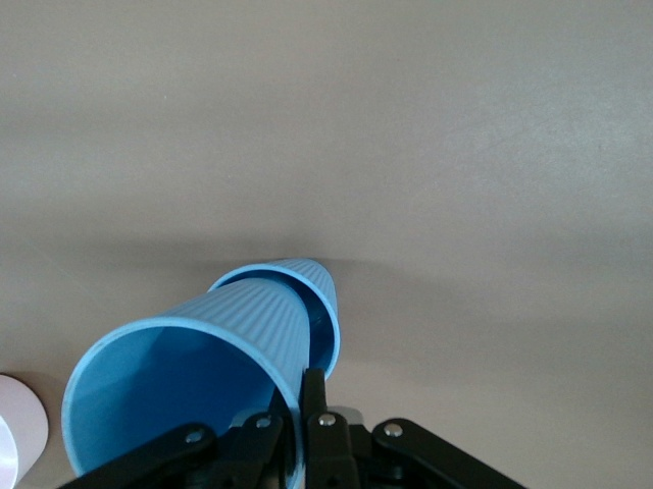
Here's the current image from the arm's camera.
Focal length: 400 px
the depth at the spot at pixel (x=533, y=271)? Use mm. 301 mm
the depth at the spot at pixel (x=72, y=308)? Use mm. 355 mm
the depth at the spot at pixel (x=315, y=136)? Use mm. 307 mm
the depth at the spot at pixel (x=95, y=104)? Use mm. 327 mm
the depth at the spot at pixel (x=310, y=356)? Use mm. 305 mm
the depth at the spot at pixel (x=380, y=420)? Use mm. 332 mm
